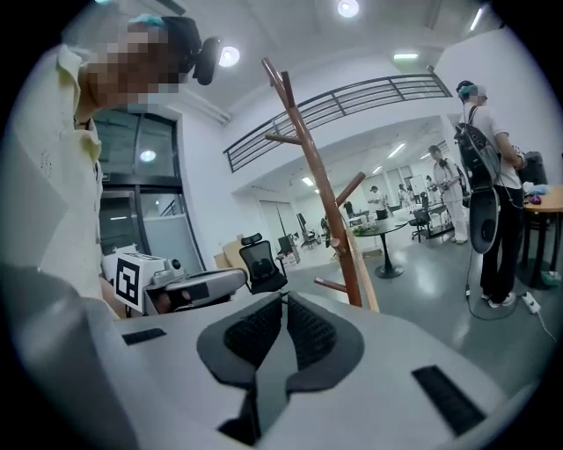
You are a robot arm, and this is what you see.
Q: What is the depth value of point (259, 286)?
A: About 1.82 meters
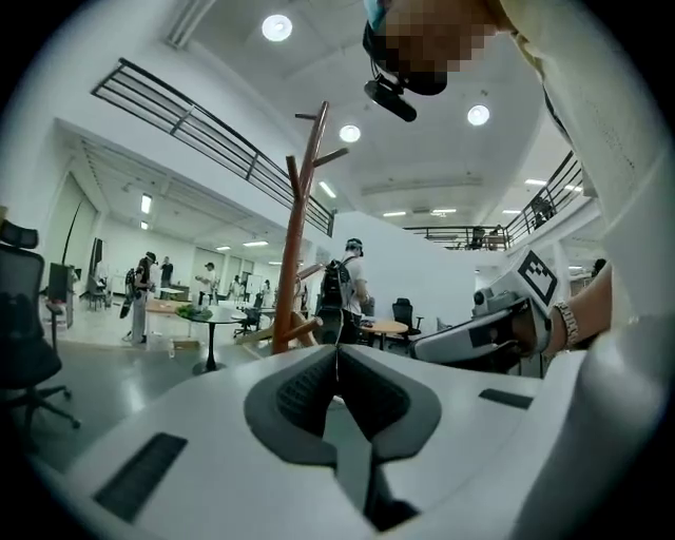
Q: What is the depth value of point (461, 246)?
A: About 5.19 meters
